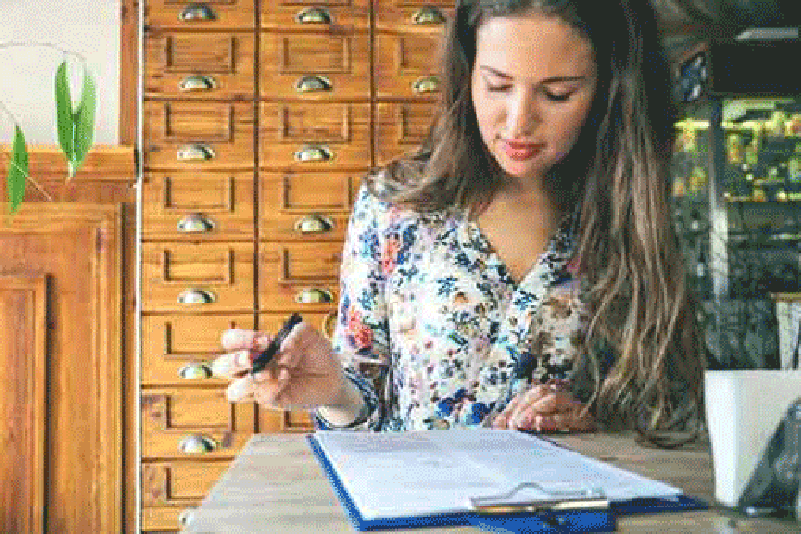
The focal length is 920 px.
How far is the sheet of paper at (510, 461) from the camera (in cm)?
69.5
